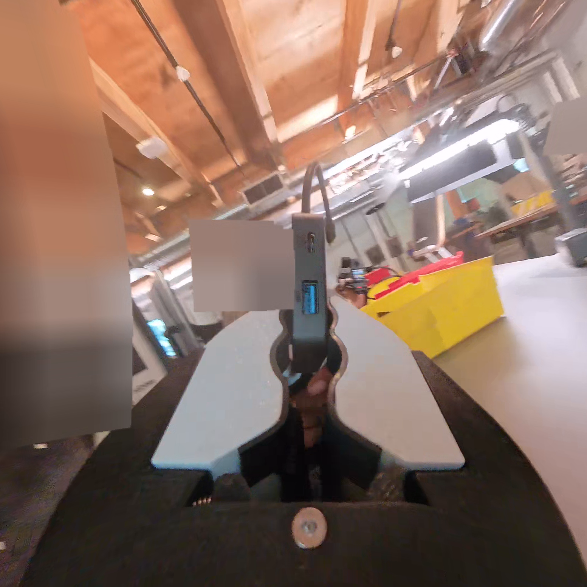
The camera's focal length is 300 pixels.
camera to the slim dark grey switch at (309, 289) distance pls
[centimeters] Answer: Approx. 11.6 cm
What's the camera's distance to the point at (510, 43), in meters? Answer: Approx. 4.070 m
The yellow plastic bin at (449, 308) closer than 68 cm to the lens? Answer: Yes
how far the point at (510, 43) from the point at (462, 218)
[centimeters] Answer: Approx. 216.4 cm
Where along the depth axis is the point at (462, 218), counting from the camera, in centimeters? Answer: Approx. 457.3 cm
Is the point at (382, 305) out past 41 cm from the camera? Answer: Yes
